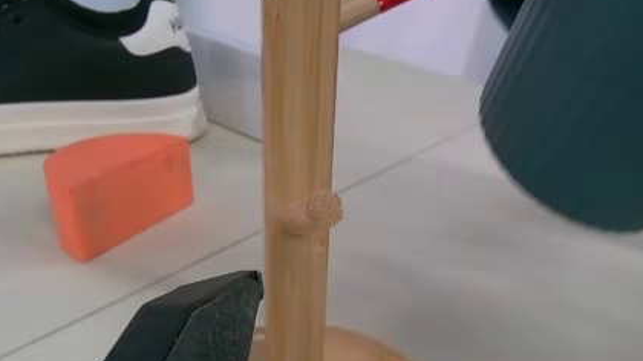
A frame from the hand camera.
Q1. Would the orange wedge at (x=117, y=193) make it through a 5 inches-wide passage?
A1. yes

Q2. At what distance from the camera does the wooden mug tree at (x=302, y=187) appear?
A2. 182 millimetres

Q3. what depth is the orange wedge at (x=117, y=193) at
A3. 356 millimetres

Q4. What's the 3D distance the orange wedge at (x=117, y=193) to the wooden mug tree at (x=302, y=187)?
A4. 225 millimetres

